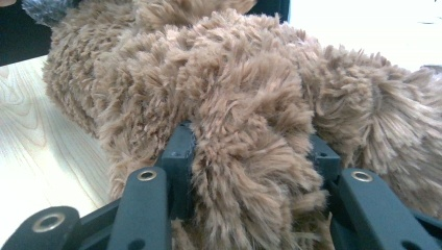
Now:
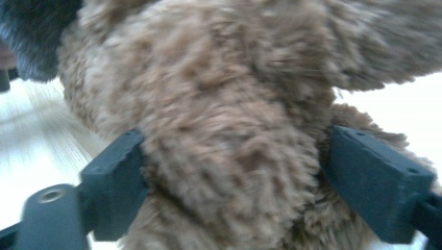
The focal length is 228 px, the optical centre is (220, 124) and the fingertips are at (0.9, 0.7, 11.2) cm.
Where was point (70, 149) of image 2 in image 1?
[11, 146]
